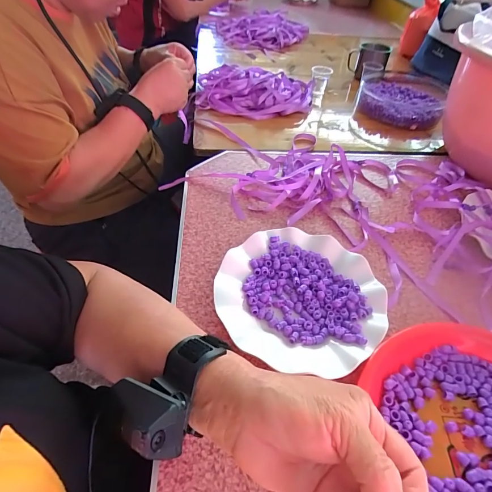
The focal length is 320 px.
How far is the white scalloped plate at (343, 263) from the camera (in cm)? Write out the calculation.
Endpoints: (213, 300), (387, 300)
True size: about 19.6 cm
Size in the image = 387 - 213 = 174 px
Distance = focal length * true size / size in the image = 320 * 19.6 / 174 = 36.0 cm
